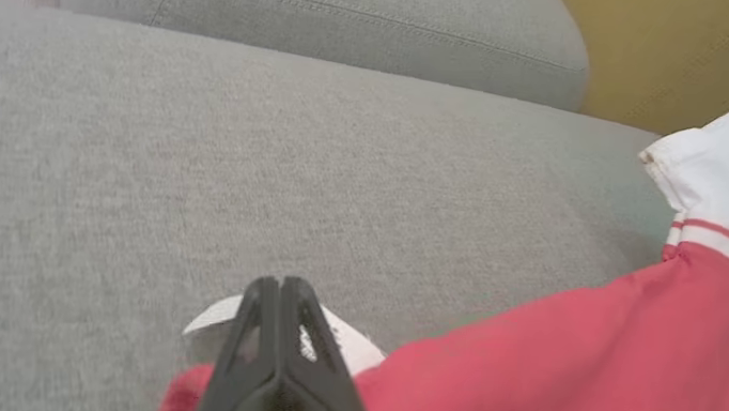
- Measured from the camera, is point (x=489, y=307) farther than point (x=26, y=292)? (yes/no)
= Yes.
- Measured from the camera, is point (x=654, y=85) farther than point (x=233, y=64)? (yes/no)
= Yes.
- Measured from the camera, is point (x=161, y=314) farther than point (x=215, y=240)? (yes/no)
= No.
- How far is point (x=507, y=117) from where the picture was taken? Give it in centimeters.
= 39.1
